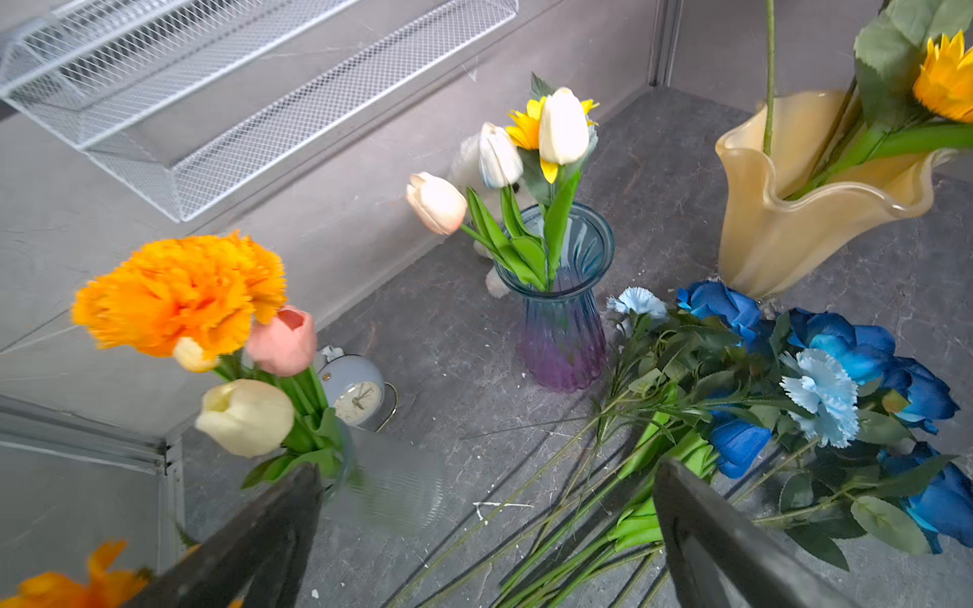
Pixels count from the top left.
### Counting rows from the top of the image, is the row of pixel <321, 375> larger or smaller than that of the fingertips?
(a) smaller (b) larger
(a)

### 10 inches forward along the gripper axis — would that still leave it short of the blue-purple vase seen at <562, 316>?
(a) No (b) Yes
(a)

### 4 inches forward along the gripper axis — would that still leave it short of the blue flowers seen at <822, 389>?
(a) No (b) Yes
(b)

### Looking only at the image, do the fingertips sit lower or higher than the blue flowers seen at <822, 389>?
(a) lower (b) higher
(a)

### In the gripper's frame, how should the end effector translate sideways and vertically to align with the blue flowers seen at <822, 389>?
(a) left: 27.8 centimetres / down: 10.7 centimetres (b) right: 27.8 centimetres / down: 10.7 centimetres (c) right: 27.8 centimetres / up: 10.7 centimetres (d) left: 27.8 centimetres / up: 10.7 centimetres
(b)

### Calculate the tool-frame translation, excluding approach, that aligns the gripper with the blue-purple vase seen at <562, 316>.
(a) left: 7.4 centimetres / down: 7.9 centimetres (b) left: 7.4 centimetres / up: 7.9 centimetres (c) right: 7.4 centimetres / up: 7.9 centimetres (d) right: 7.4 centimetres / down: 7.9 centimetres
(d)

